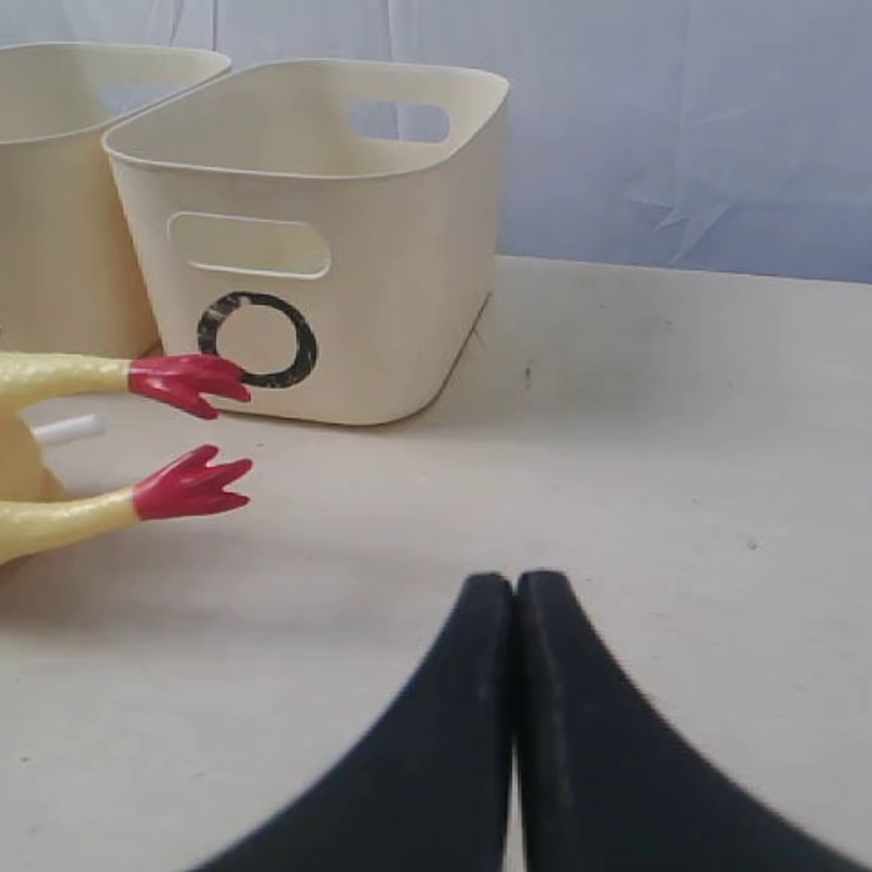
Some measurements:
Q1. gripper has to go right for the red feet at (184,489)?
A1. no

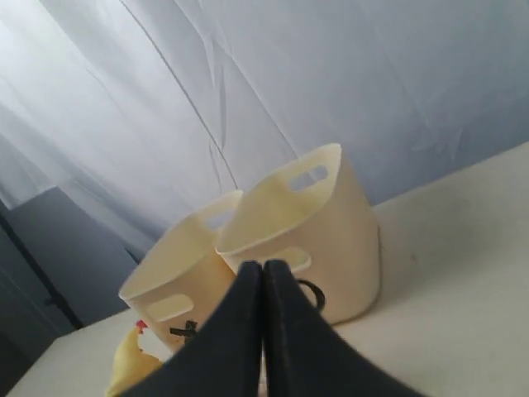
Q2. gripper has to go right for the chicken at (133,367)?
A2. no

